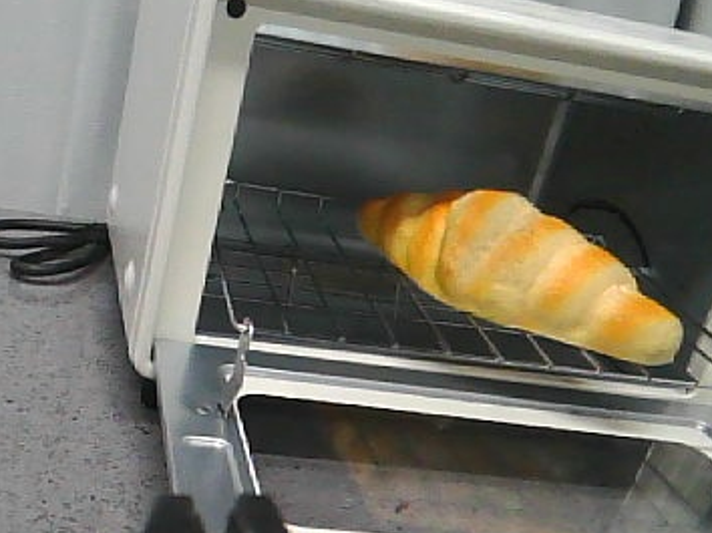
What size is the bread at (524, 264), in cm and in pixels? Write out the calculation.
Physical size ≈ 15.4 cm
Opposite edges: (363, 206), (679, 321)
Size in the image = √((679 - 363)² + (321 - 206)²) = 336 px
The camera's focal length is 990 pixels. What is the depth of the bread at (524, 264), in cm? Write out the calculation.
Distance from the camera = focal length × physical size / size in the image = 990 × 15.4 / 336 = 45.4 cm
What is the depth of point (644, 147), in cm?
56.1
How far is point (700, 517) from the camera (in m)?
0.45
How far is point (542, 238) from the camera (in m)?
0.43
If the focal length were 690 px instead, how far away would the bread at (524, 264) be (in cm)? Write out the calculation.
Distance from the camera = focal length × physical size / size in the image = 690 × 15.4 / 336 = 31.6 cm
